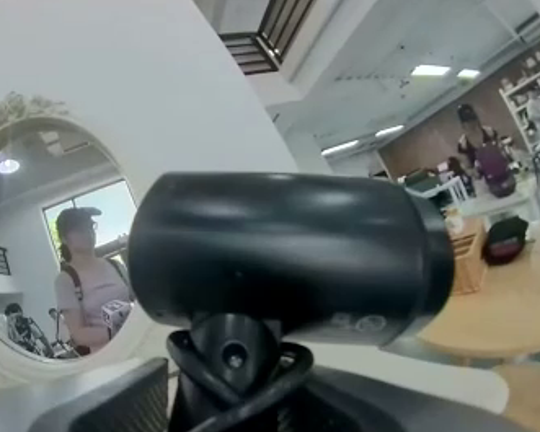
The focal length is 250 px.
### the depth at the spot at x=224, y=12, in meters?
~2.850 m

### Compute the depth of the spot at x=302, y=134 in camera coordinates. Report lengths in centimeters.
~446.6 cm

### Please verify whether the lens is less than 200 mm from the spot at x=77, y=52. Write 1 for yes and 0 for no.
0

